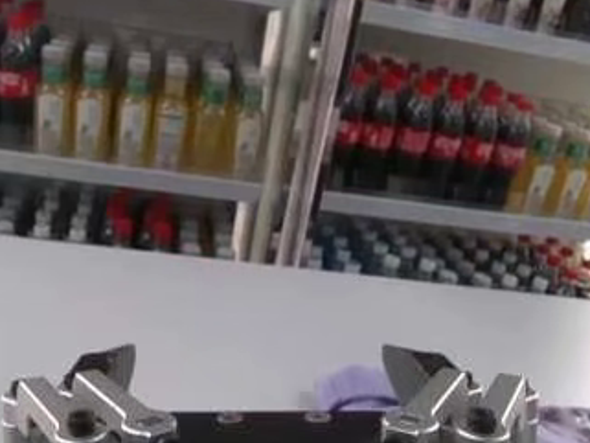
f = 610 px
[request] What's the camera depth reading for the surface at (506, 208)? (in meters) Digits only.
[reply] 1.32
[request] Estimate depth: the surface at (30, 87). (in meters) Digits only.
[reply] 1.02
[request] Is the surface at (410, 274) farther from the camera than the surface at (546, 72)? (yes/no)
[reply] no
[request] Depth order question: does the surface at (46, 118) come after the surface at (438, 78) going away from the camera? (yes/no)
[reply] no
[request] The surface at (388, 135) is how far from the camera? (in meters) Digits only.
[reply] 1.20
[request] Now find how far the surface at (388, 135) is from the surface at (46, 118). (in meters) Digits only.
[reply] 0.64
